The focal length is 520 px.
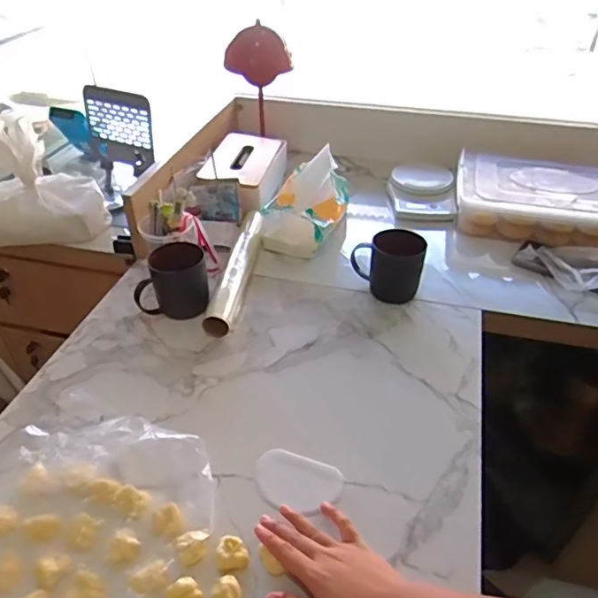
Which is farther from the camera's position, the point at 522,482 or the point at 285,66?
the point at 285,66

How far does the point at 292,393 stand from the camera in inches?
27.94

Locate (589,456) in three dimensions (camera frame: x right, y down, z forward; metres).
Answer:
(0.576, 0.312, 1.012)

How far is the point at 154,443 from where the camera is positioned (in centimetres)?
59.1

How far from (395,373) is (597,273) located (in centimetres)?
37.4

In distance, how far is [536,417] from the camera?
1060mm

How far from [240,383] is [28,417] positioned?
0.269 meters

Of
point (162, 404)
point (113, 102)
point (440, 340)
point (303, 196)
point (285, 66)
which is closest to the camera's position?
point (162, 404)

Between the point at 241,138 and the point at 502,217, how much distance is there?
1.909ft

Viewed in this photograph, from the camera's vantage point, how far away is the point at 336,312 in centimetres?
82.2

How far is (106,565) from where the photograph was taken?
1.614 ft

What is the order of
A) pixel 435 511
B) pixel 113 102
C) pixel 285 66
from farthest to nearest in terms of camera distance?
pixel 285 66, pixel 113 102, pixel 435 511

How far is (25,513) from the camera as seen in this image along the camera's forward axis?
1.804ft

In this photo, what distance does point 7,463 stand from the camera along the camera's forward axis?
1.991 feet

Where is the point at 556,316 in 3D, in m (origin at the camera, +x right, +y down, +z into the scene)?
(0.393, 0.027, 0.793)

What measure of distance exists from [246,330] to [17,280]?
55.9 cm

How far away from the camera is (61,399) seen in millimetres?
680

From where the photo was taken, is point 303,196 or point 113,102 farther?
point 113,102

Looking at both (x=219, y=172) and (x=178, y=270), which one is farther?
(x=219, y=172)

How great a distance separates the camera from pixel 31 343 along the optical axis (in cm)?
115.6

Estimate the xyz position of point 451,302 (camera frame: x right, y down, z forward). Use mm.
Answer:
(243, 6, 833)

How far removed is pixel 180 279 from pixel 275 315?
157 mm

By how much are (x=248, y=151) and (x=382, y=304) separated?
1.632 ft
